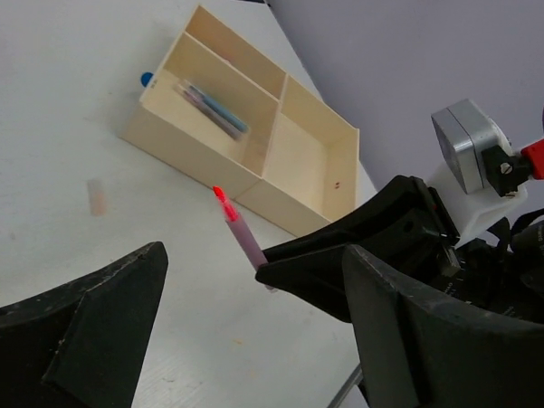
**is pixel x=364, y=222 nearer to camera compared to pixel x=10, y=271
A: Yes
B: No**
A

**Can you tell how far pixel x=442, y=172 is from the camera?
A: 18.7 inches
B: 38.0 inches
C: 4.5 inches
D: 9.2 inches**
D

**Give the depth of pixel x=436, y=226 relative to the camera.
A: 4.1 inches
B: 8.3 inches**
B

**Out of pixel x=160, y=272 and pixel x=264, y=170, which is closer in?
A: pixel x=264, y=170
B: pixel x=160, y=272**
B

